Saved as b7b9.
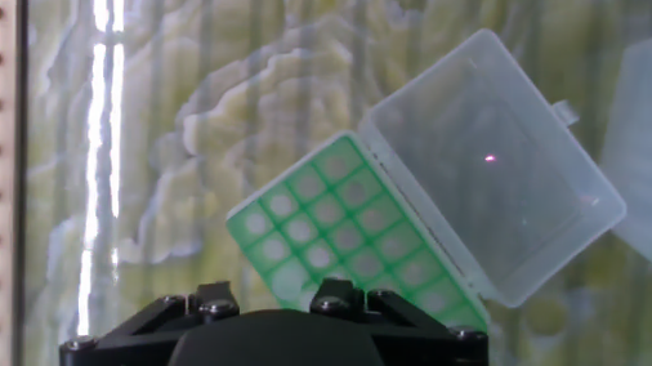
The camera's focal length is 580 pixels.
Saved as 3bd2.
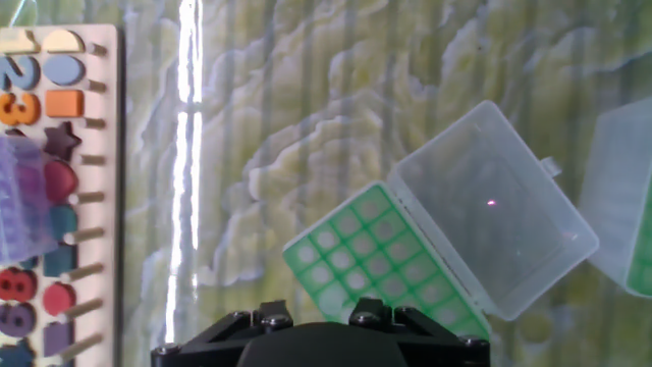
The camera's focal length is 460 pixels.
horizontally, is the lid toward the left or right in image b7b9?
right
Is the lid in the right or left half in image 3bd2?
right
